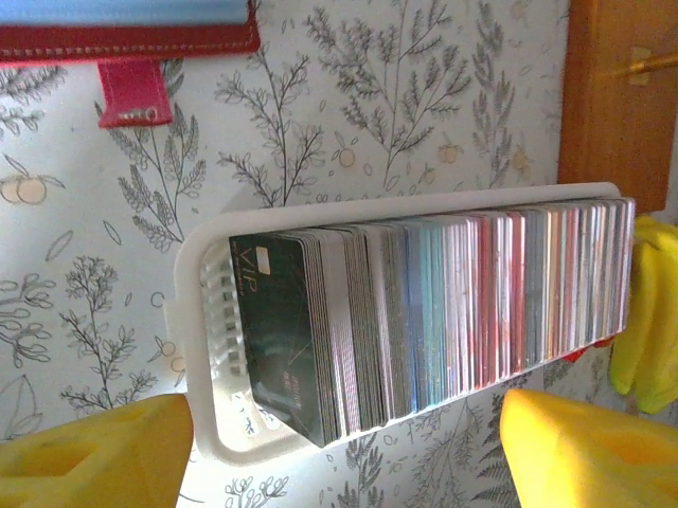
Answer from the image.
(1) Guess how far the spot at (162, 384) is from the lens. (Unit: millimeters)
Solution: 183 mm
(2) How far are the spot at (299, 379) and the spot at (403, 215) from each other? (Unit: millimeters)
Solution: 82 mm
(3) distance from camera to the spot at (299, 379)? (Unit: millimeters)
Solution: 164 mm
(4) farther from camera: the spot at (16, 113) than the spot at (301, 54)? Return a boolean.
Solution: false
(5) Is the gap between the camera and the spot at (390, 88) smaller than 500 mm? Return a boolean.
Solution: true
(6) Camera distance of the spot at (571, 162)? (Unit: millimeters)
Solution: 282 mm
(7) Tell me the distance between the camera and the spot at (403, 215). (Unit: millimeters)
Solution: 182 mm
